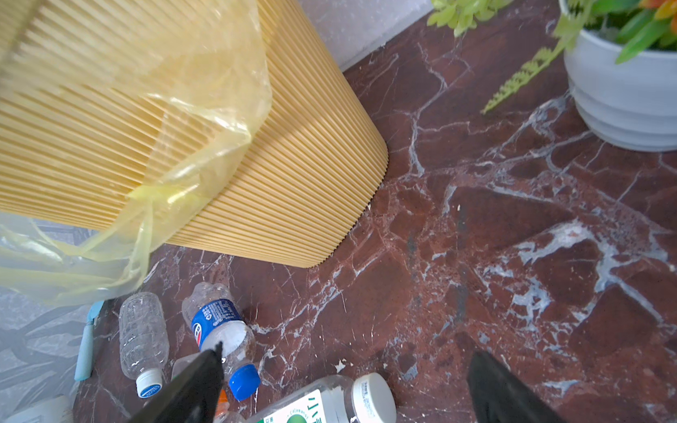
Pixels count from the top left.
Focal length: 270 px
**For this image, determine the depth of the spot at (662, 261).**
18.3cm

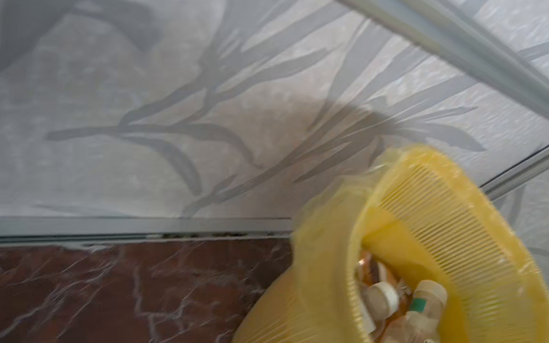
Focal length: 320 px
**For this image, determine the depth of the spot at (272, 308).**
32.0cm

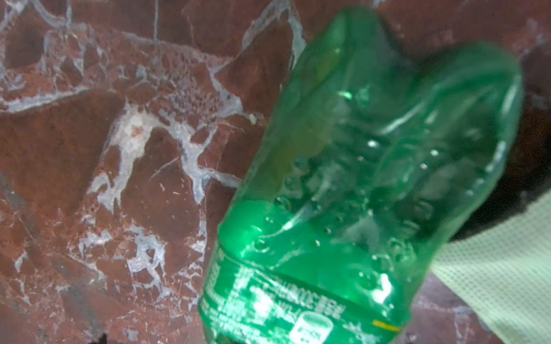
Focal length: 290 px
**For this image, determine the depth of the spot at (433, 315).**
12.9cm

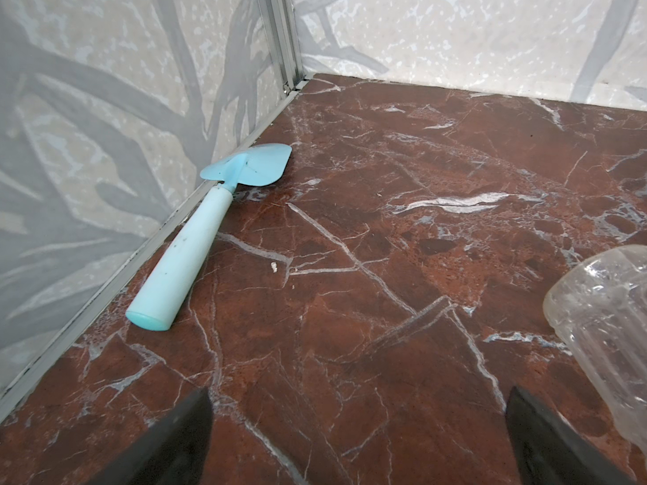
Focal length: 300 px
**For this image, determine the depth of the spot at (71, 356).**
21.0cm

